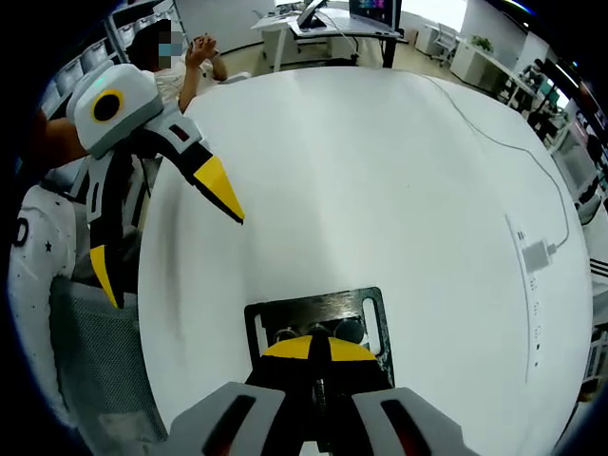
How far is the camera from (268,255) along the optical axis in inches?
8.30

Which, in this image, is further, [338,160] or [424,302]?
[338,160]

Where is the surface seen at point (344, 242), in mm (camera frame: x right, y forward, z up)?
(33, 211, -1)

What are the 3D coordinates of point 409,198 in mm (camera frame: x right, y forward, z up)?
(120, 224, 53)

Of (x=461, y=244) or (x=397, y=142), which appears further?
(x=397, y=142)

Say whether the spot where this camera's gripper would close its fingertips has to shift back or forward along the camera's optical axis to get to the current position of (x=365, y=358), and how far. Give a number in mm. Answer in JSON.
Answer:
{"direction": "back", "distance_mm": 47}

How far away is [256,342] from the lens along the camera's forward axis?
0.18 meters

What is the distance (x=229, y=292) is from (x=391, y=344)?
0.18 m

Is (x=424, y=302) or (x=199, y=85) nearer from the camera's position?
(x=424, y=302)

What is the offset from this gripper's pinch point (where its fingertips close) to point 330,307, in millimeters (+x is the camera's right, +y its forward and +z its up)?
(10, 25, 11)

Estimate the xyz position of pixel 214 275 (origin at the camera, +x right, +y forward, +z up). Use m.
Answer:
(-0.111, 0.207, -0.038)

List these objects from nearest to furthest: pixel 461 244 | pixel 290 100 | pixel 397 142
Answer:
pixel 461 244 → pixel 397 142 → pixel 290 100

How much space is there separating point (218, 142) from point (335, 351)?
12.92 inches

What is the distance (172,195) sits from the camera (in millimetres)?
249

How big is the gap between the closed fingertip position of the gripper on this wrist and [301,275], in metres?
0.08

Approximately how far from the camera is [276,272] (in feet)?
0.67

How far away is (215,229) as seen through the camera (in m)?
0.23

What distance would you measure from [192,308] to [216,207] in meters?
0.13

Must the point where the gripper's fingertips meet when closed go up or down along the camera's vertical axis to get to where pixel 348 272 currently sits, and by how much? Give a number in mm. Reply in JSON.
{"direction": "up", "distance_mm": 31}

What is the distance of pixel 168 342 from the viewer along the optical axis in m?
0.18

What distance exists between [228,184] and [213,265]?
0.411 ft

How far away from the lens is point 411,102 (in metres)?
0.29

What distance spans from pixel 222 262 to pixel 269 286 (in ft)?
0.20

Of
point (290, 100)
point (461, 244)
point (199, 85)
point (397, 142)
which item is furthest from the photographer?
point (199, 85)

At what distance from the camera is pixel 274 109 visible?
11.57 inches

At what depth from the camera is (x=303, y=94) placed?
306mm

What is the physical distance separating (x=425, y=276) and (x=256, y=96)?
1.388 ft
